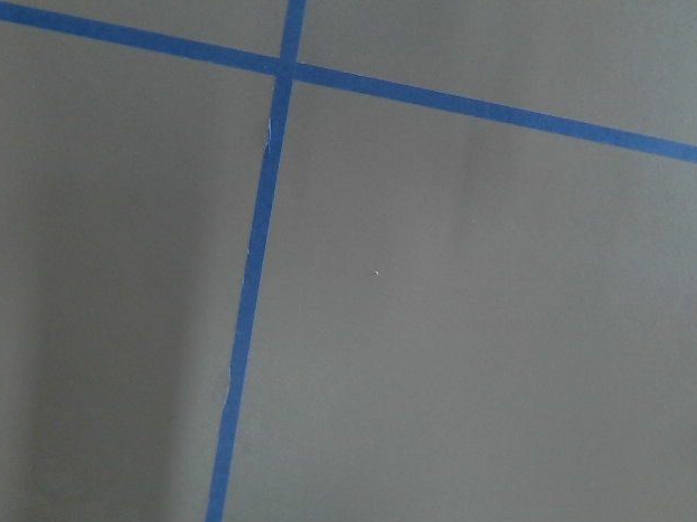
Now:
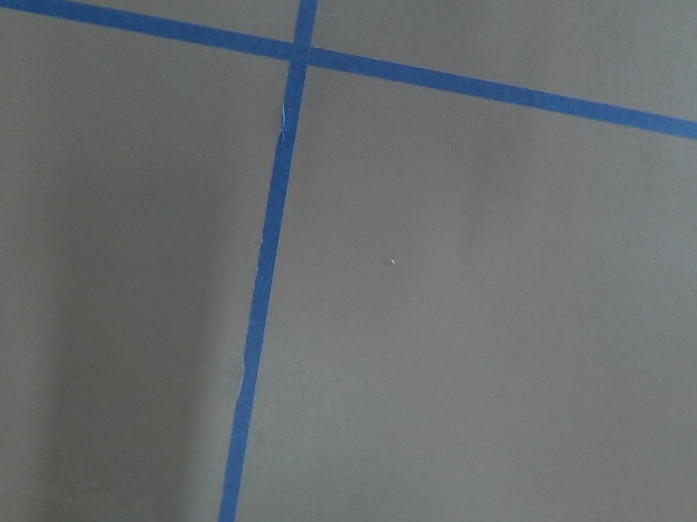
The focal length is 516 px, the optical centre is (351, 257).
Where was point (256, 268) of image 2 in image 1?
[242, 279]
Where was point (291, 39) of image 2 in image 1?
[277, 55]
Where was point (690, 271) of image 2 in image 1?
[661, 281]
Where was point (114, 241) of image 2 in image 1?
[100, 253]
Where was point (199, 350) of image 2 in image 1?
[185, 360]
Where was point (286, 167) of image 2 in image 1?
[272, 179]
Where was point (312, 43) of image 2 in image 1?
[298, 58]
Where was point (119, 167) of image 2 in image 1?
[105, 178]
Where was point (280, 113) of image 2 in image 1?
[266, 127]
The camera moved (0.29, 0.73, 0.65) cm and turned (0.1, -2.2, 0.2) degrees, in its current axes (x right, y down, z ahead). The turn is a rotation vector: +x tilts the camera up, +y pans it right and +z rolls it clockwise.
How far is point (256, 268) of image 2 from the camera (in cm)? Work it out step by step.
In image 1: (242, 279)
Lens distortion: small
With the camera's turn undone = (242, 279) rotated by (-0.1, 2.2, -0.2) degrees = (263, 280)
Shift in y = 280 - 268 = 12 px
Pixels from centre = 280 - 257 = 23 px
Depth = (focal length × move down - pixels from centre × move ahead) / shift = (516 × 0.73 - 23 × 0.65) / 12 = (376.68 - 14.95) / 12 = 361.73 / 12 = 30.1 cm
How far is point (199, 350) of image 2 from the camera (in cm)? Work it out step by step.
In image 1: (185, 360)
Lens distortion: small
With the camera's turn undone = (185, 360) rotated by (-0.1, 2.2, -0.2) degrees = (207, 360)
Shift in y = 360 - 350 = 10 px
Pixels from centre = 360 - 257 = 103 px
Depth = (focal length × move down - pixels from centre × move ahead) / shift = (516 × 0.73 - 103 × 0.65) / 10 = (376.68 - 66.95) / 10 = 309.73 / 10 = 31.0 cm
